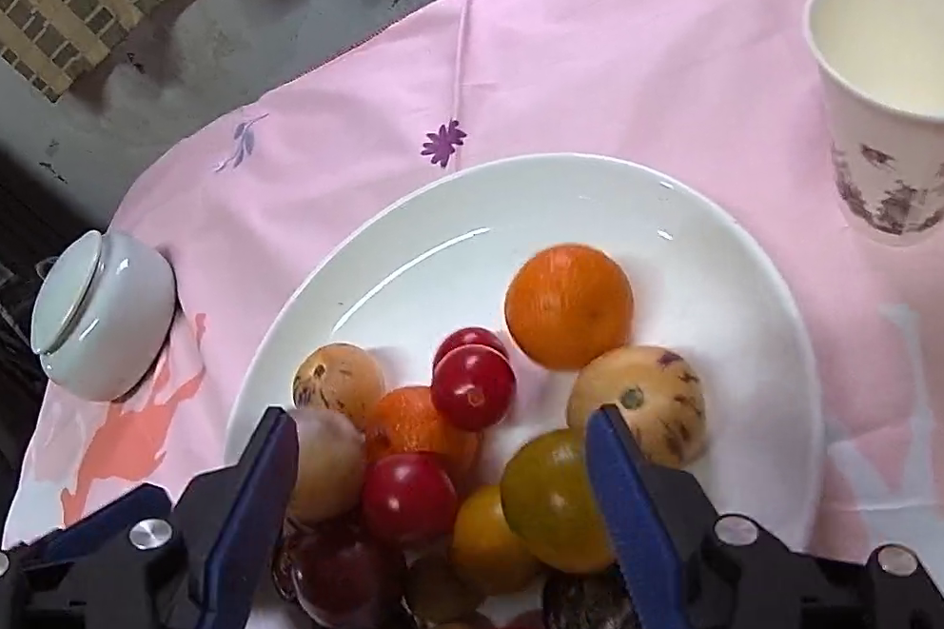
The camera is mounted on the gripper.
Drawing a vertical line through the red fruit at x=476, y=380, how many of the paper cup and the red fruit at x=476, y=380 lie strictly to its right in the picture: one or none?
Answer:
one
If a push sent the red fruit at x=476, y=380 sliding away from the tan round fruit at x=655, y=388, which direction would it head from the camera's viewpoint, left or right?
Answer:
left
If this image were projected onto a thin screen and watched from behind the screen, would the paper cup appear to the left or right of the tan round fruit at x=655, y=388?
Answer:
left
